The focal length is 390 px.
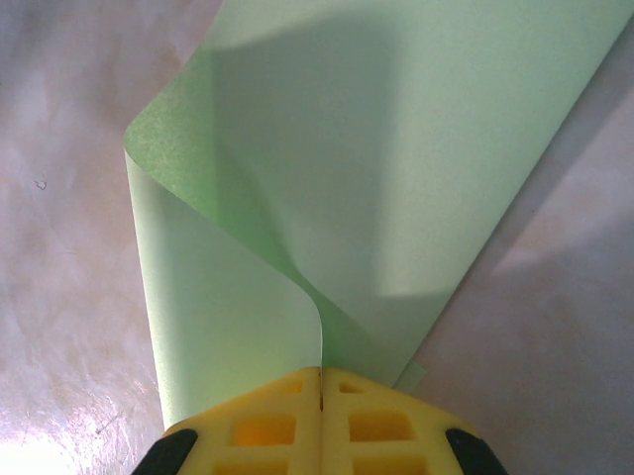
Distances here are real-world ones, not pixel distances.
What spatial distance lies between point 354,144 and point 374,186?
0.038ft

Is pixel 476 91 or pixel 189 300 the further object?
pixel 189 300

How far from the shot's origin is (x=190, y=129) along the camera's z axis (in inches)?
4.54

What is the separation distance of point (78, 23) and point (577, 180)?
171mm

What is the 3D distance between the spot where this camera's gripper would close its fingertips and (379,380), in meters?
0.01

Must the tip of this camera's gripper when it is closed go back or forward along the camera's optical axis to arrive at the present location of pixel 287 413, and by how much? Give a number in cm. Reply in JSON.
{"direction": "back", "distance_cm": 2.3}

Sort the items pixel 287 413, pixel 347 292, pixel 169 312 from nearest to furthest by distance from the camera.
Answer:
pixel 287 413 < pixel 347 292 < pixel 169 312

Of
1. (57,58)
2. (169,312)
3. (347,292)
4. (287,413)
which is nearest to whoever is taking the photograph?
(287,413)

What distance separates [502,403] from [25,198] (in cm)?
17.7

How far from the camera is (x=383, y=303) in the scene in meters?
0.09

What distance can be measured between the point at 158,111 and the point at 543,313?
0.12 m

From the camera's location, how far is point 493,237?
0.08m

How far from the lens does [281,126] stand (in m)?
0.10

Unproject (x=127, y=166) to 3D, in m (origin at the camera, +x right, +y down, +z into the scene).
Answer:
(-0.063, -0.025, 0.129)

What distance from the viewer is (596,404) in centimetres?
7.2

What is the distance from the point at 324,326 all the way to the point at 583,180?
0.06 m

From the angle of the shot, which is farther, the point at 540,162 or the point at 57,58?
the point at 57,58

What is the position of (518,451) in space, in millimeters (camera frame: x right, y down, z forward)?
(40, 42, 77)

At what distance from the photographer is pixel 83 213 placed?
0.14 metres

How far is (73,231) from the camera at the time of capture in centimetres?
13.8

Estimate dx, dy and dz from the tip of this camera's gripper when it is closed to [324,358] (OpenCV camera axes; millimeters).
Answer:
(1, -7, 1)

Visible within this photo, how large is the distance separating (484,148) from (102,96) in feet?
0.42

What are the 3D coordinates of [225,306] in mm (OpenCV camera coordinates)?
(-25, 18, 107)

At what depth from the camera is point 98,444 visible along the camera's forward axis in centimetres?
12.7

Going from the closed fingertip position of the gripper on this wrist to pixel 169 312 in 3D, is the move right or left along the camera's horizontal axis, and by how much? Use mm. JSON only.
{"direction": "left", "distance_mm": 44}

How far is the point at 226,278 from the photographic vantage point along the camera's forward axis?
4.24 inches
